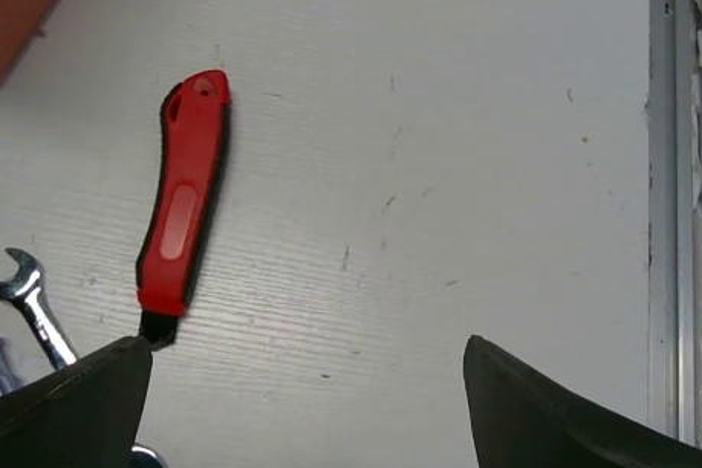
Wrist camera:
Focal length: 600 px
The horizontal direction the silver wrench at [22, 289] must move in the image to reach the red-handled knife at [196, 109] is right.
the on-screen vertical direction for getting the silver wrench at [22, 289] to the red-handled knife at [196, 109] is up
